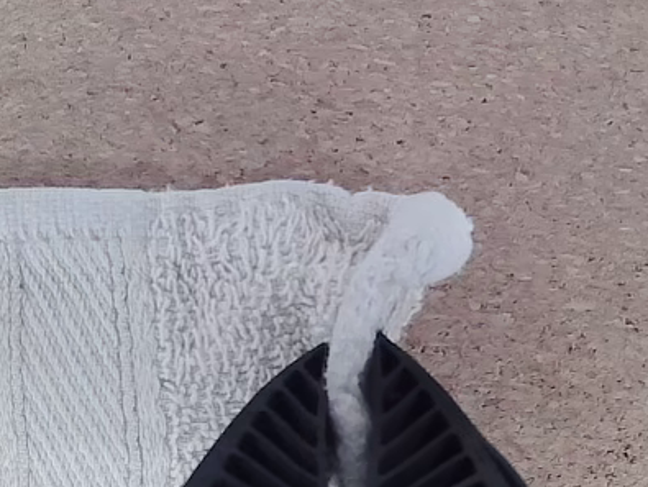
I want to know how far the surface at (15, 79) is from the camera. Answer: Its depth is about 138mm.
Estimate the camera's range to the surface at (634, 327). Answer: Looks like 128mm.
I'm wondering how far the surface at (15, 79) is from the surface at (588, 395). Answer: Straight line: 103mm.
